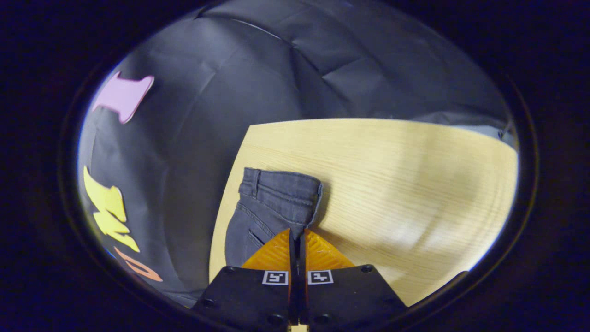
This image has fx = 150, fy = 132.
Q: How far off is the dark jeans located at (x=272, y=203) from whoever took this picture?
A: 16.8 cm
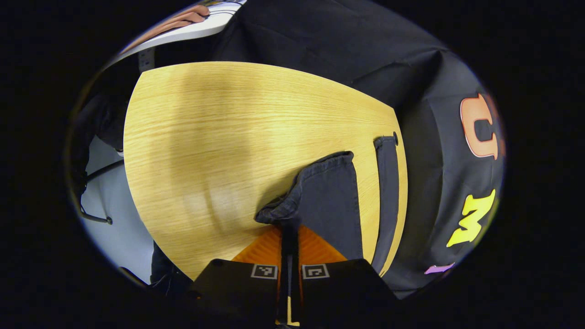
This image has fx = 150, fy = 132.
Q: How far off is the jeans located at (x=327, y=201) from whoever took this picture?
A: 17.1 cm
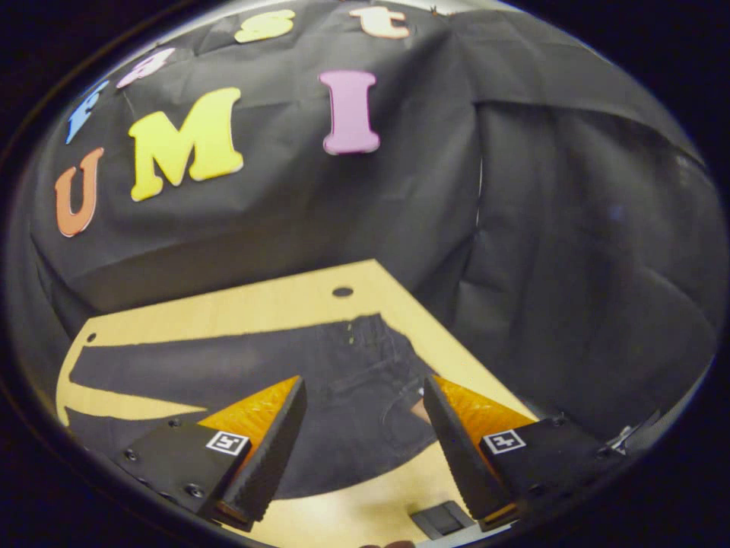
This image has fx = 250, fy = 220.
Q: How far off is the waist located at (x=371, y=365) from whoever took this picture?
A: 32.7 cm
